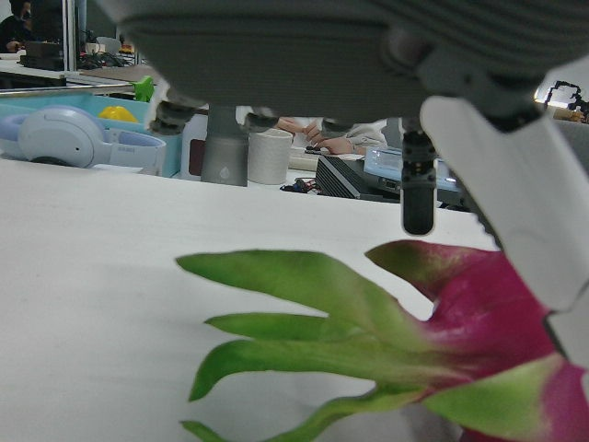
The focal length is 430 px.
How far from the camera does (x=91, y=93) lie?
886 millimetres

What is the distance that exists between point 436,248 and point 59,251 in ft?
0.871

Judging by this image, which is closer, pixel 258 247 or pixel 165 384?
pixel 165 384

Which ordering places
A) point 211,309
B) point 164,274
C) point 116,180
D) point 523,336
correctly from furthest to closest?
point 116,180, point 164,274, point 211,309, point 523,336

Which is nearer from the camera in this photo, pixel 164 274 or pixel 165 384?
pixel 165 384

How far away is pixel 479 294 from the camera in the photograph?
0.547ft

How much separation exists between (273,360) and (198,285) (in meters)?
0.142

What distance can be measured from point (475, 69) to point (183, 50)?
0.175 ft

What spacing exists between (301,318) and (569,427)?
10.1cm

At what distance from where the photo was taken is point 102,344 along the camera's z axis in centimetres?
22.7

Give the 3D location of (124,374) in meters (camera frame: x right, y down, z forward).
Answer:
(-0.085, 0.077, 0.210)

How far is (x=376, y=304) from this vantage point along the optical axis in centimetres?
15.3

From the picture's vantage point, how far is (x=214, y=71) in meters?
0.087

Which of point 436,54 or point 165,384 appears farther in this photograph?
point 165,384

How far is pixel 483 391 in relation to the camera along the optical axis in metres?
0.120

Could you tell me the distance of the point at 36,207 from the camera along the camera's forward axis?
1.236ft

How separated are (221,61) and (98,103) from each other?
2.989 ft

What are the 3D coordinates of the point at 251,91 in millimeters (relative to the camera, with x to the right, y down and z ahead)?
(-10, -27, 91)

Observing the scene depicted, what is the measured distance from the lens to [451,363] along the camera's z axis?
154mm

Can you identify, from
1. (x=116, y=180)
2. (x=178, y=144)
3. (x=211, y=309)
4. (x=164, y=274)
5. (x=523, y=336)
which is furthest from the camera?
(x=178, y=144)

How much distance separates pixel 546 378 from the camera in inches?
4.99

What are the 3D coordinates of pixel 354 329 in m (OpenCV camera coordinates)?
(0.023, 0.044, 0.170)

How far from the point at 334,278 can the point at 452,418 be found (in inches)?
2.16
